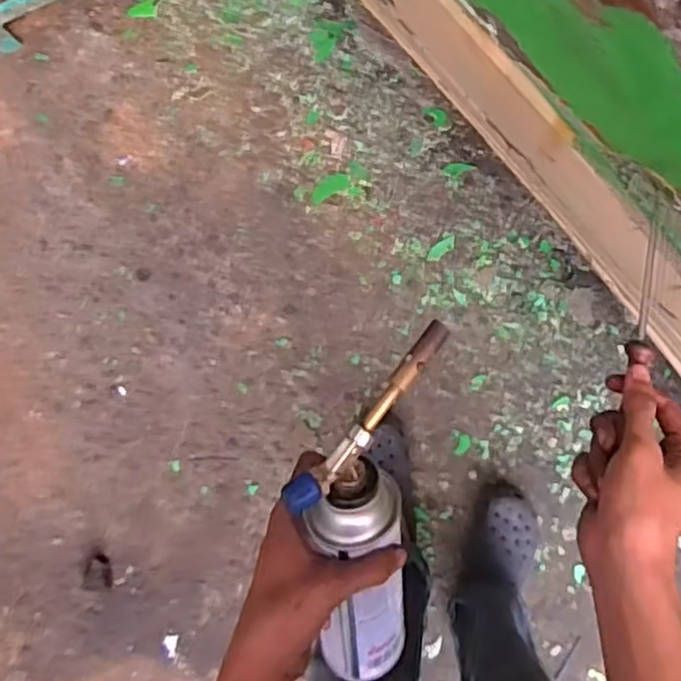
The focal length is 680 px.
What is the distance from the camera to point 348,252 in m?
1.213

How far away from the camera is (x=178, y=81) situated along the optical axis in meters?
1.232

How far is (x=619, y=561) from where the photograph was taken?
1.413 feet

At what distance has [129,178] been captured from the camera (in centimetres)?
125.9

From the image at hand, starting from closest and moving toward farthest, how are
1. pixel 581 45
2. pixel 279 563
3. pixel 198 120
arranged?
pixel 581 45, pixel 279 563, pixel 198 120

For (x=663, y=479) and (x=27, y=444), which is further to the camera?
(x=27, y=444)

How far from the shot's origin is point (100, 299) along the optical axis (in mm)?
1282

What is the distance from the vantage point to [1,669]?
4.394 feet

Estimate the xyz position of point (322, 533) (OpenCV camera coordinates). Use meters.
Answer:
(-0.008, 0.117, 0.505)

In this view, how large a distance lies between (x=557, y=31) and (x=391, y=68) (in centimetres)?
79.4

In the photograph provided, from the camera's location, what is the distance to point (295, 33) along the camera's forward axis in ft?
3.898

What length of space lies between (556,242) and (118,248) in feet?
2.595

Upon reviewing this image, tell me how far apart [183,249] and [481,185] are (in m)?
0.544

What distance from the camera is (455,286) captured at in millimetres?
1185

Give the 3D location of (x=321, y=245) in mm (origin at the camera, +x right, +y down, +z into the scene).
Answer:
(-29, -183, 1212)

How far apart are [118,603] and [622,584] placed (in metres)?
1.048

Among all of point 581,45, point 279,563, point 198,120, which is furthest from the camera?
point 198,120

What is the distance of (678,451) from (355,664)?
0.940ft

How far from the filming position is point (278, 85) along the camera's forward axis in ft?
3.911

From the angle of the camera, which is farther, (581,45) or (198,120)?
(198,120)

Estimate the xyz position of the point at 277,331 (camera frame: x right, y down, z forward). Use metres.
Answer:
(-0.103, -0.035, 1.238)

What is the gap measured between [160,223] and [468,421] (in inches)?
25.09

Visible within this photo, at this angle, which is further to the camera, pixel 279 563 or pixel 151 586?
pixel 151 586
